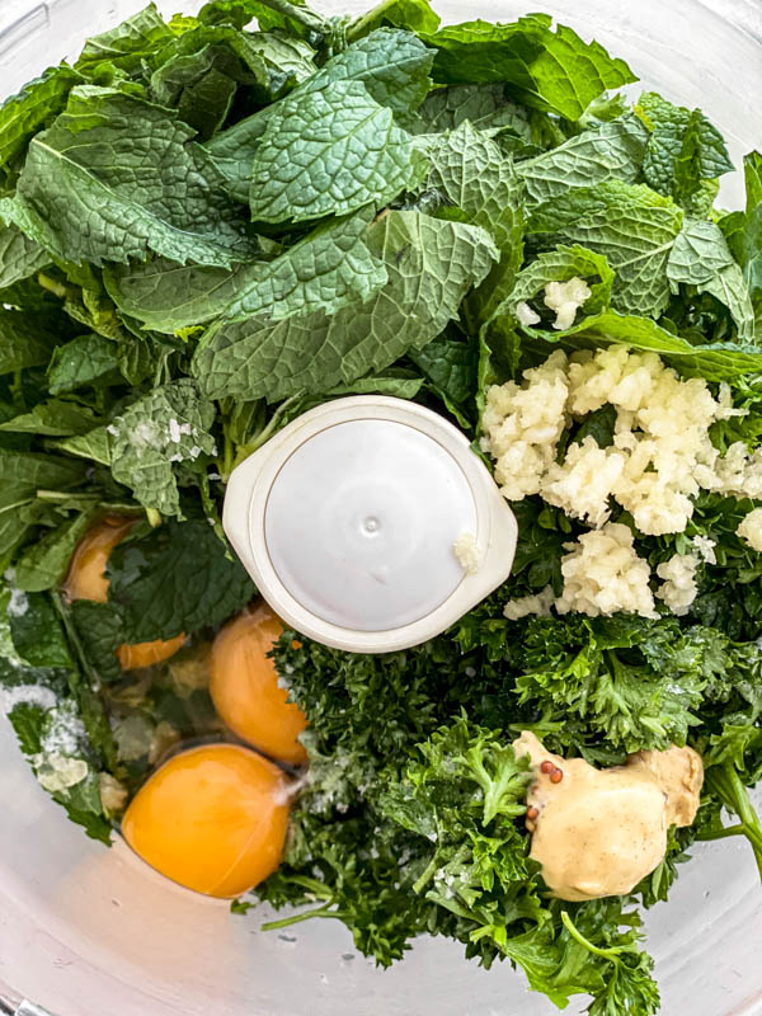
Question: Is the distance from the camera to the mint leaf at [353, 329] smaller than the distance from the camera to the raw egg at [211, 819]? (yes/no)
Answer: Yes

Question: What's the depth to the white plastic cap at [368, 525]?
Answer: 303 millimetres

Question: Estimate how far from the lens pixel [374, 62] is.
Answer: 305 millimetres

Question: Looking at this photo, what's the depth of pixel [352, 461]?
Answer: 307 millimetres

